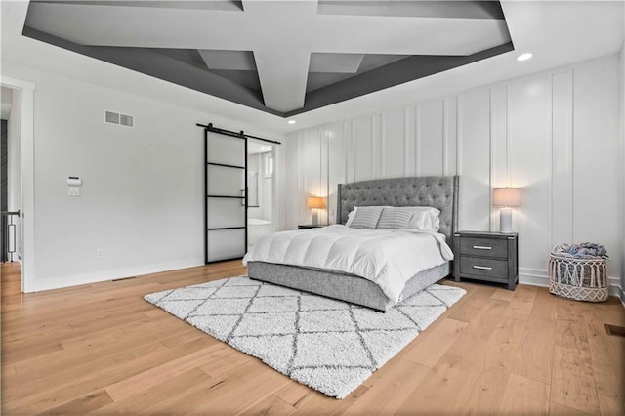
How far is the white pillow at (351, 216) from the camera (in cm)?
480.5
